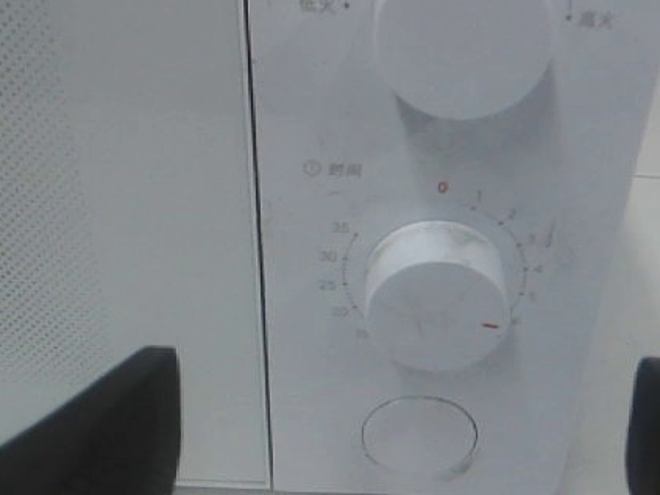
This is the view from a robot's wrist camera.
Question: Which is closer, the timer knob at x=437, y=295 or the round button, to the gripper fingertips?
Answer: timer knob

Question: Operator question: how far should I jog the arm left/right and up/down to center on the power knob at x=464, y=22? I need it in millimetres. Leave out the unit. Count right and up as positive.
Answer: [11, 51]

Question: The power knob at x=464, y=22 — how far ahead of the fingertips along the approach axis? I need it in millimetres. Leave out the unit.
Answer: 57

